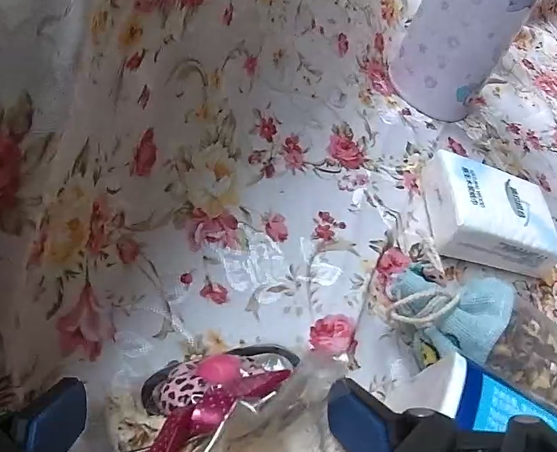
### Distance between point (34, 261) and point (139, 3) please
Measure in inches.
3.2 inches.

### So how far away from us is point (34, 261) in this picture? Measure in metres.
0.127 metres.

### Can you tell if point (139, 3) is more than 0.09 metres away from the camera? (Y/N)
Y.

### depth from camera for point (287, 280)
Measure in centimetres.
19.9 centimetres.

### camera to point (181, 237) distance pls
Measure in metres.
0.190 metres.

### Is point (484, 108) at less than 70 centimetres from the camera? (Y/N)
Y.

